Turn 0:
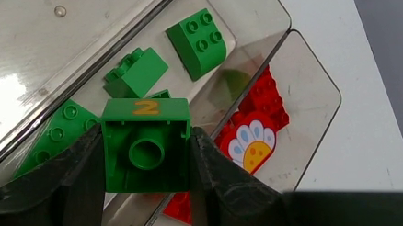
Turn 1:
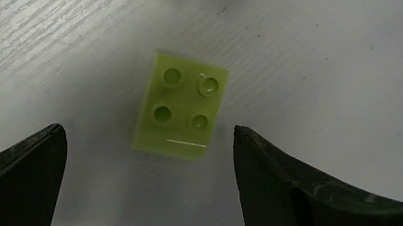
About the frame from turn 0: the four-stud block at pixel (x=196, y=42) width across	4 cm
